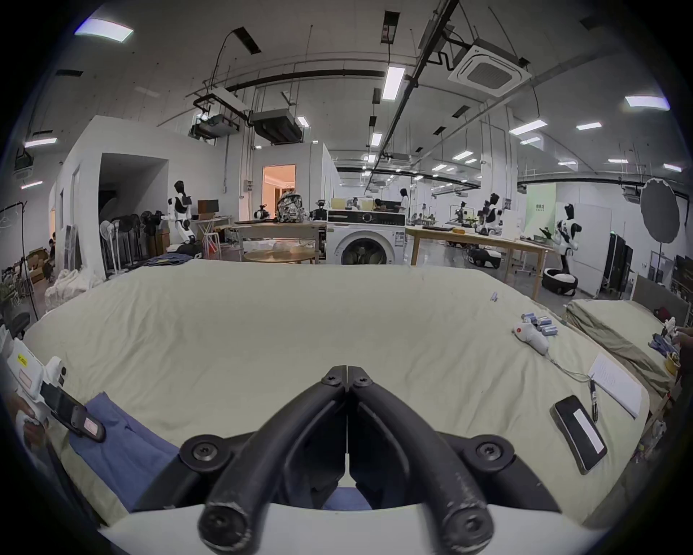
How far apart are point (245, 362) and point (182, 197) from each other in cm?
405.8

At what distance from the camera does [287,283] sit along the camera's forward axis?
75.4 centimetres

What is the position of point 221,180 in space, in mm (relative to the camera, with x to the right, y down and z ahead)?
(-3863, -2991, 5113)

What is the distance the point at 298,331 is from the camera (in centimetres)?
45.8

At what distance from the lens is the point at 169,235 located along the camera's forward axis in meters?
3.601

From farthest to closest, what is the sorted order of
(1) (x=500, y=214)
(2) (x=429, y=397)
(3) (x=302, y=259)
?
(1) (x=500, y=214), (3) (x=302, y=259), (2) (x=429, y=397)

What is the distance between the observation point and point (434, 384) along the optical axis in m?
0.306

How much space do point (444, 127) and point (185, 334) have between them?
10.016 m

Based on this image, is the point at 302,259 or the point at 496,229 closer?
the point at 302,259

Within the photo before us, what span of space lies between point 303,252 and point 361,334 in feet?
5.386

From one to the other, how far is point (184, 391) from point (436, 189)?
8614 millimetres

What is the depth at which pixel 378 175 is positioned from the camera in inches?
290.33

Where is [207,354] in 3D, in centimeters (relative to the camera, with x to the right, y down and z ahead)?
(-28.4, 15.8, 34.0)

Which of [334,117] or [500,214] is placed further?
[334,117]

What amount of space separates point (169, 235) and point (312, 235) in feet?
14.233

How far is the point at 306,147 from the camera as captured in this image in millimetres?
5599

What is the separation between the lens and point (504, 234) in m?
1.638

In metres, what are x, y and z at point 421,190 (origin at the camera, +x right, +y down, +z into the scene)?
(2.910, -3.370, 7.212)

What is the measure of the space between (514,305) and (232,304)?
965 mm

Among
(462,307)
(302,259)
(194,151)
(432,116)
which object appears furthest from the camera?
(432,116)

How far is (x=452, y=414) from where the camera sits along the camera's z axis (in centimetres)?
24.2

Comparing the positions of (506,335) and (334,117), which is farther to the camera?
(334,117)

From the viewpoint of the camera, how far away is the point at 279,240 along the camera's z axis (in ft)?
6.914
